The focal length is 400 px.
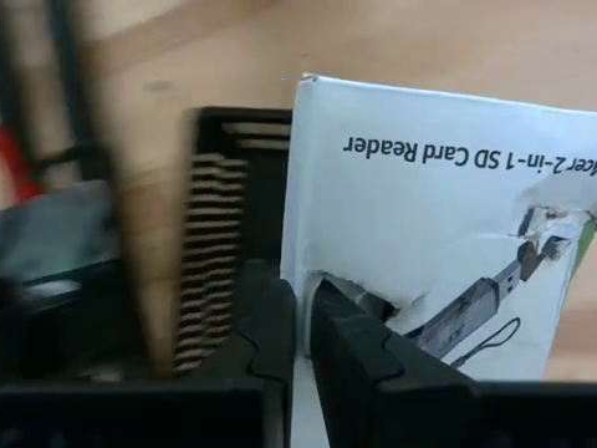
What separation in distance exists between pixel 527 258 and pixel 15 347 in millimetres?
213

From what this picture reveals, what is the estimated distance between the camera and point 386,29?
0.247 m

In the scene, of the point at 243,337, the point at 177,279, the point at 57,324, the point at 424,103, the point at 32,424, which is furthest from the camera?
the point at 177,279

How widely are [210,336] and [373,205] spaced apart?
17.7 centimetres

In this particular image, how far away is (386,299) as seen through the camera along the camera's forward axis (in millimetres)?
111

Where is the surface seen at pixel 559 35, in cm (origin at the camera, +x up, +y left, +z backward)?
(10.5, -14.4, -23.6)

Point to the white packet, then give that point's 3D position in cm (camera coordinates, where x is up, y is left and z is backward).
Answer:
(448, 237), at (-0.4, -4.0, -11.2)

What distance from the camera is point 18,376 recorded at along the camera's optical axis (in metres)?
0.176

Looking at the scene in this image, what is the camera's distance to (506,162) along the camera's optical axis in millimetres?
112

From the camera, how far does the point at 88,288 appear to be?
237 mm

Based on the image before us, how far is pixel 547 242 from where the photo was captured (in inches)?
4.77

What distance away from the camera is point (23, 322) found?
7.27 inches

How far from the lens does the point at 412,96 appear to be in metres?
0.104

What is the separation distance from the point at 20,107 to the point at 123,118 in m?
0.071

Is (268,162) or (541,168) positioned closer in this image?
(541,168)

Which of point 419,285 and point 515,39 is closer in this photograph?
point 419,285

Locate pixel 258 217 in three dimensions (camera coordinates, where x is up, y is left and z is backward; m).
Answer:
(0.004, 0.025, -0.240)
